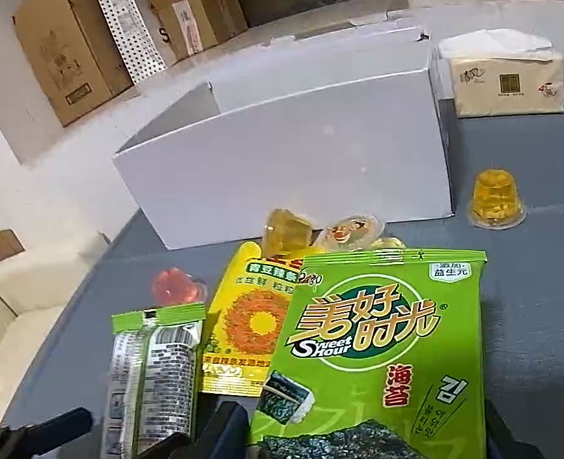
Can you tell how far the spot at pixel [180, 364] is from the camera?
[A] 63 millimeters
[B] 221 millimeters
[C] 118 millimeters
B
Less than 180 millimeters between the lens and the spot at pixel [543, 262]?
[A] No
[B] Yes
A
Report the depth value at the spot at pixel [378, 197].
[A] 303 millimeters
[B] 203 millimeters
A
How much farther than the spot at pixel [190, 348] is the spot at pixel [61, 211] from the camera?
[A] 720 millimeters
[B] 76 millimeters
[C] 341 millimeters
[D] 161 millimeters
A
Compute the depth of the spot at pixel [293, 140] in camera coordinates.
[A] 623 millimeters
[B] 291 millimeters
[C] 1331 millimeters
B
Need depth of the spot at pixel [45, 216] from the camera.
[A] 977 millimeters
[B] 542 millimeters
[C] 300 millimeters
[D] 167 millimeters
A
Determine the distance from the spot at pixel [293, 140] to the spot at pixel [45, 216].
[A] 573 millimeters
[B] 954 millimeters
B
